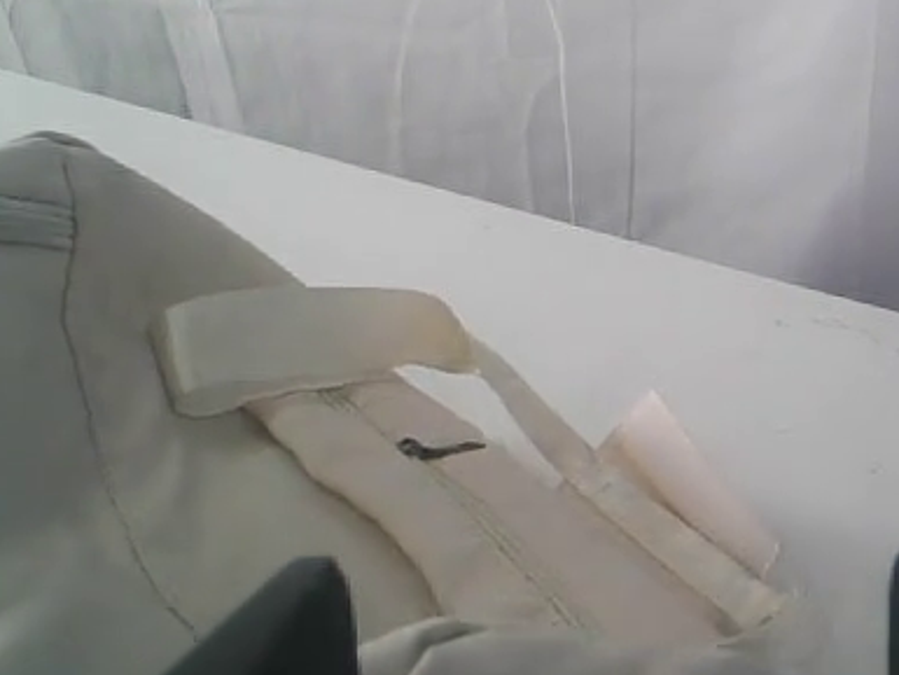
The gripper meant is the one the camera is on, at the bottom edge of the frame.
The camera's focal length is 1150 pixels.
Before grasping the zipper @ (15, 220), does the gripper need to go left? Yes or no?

Yes.

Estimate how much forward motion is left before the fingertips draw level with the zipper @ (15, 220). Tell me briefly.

291 mm along the approach axis.

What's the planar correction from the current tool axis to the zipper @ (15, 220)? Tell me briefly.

It's 201 mm to the left and 31 mm down.

